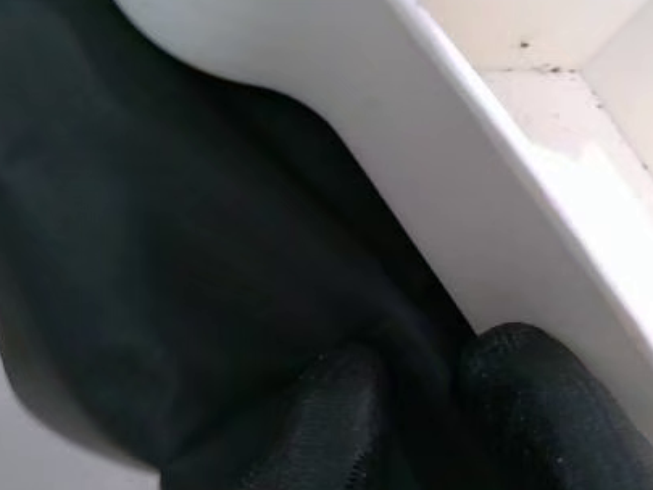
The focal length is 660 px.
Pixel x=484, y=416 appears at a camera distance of 3.1 in.
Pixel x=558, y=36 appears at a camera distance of 5.8 in.
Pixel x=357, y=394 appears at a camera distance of 3.0 in.
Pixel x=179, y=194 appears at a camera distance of 4.1 in.
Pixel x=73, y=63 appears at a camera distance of 4.3 in.
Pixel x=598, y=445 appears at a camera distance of 2.5 in.
